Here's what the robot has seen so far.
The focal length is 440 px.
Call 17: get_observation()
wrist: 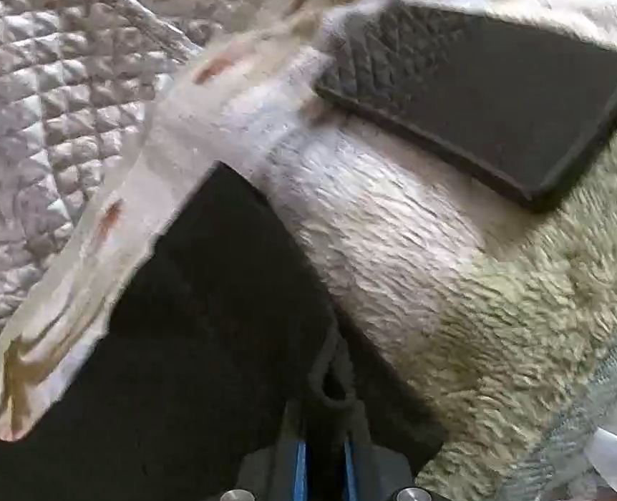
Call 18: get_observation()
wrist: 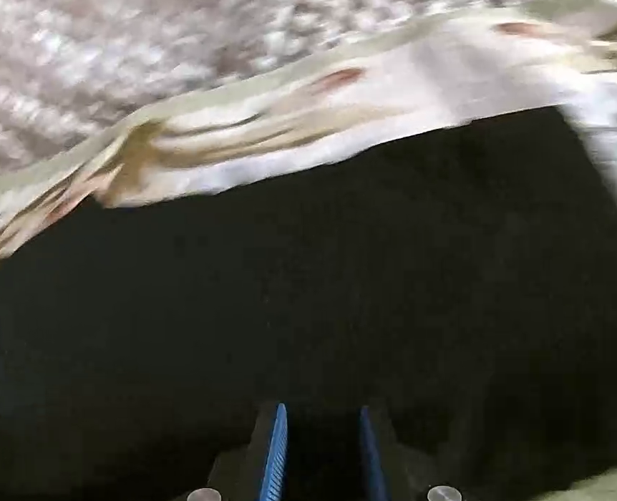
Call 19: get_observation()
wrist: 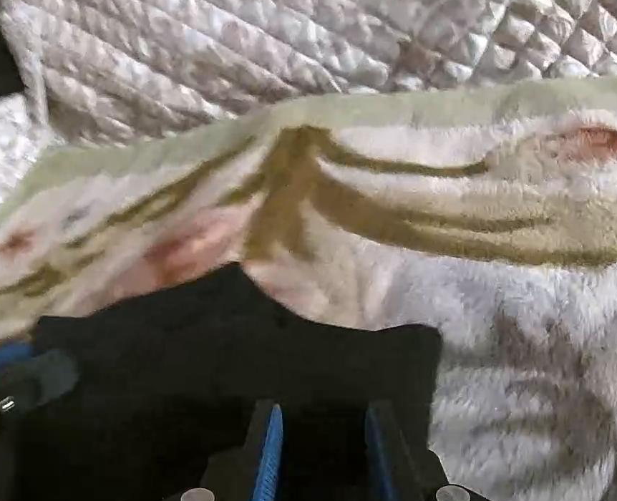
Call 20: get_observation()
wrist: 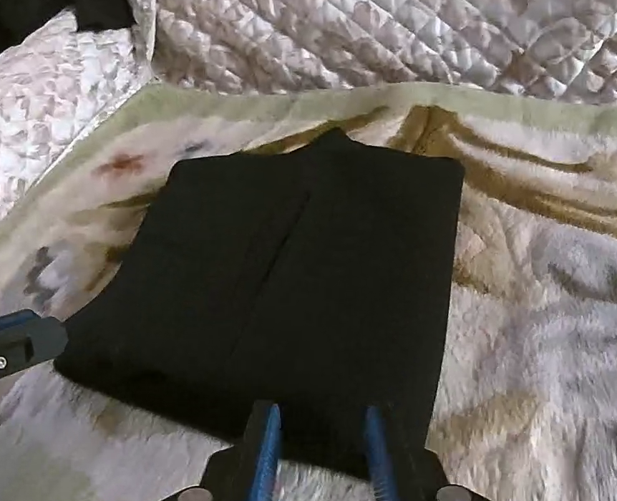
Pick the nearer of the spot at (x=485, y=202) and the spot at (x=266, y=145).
the spot at (x=485, y=202)
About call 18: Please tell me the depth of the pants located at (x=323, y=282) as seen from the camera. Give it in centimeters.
about 17.1 cm
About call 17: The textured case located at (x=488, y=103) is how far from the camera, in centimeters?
about 14.6 cm
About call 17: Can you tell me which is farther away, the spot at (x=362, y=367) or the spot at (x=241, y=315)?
the spot at (x=241, y=315)
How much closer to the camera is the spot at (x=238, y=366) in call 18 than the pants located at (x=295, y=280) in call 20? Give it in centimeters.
4.4 cm
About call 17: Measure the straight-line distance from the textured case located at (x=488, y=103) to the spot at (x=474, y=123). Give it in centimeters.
about 1.1 cm
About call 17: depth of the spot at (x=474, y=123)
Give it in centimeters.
about 14.7 cm
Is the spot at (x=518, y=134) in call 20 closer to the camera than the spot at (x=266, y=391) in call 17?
no
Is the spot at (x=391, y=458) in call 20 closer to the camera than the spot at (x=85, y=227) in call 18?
yes
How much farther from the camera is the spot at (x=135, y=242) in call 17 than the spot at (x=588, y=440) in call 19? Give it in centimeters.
21.0 cm
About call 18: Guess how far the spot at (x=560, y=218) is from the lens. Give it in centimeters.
about 15.5 cm
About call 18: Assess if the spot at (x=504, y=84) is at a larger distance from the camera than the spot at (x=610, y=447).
yes
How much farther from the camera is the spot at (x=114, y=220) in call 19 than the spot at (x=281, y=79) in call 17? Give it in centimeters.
6.5 cm
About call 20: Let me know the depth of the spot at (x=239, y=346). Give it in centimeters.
about 17.7 cm
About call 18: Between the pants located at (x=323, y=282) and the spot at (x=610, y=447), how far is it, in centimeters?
about 11.9 cm
